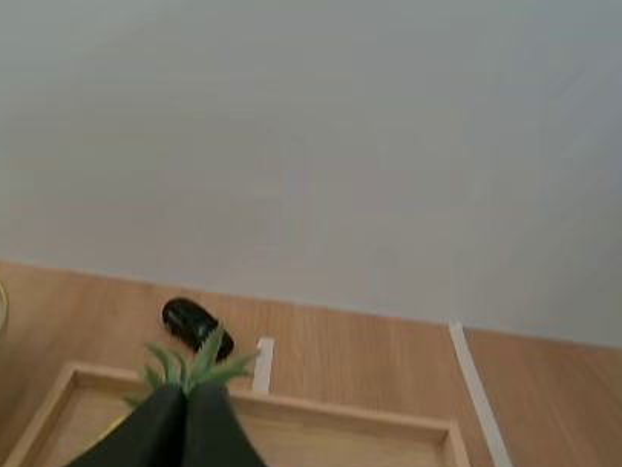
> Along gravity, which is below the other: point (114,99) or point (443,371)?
Point (443,371)
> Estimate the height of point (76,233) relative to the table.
3.7 centimetres
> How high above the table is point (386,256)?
5.7 centimetres
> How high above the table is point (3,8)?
22.1 centimetres
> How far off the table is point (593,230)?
10.8 centimetres
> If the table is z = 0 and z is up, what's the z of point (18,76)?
17.1 centimetres
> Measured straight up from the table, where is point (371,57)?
21.9 centimetres
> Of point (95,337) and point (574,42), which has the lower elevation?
Point (95,337)
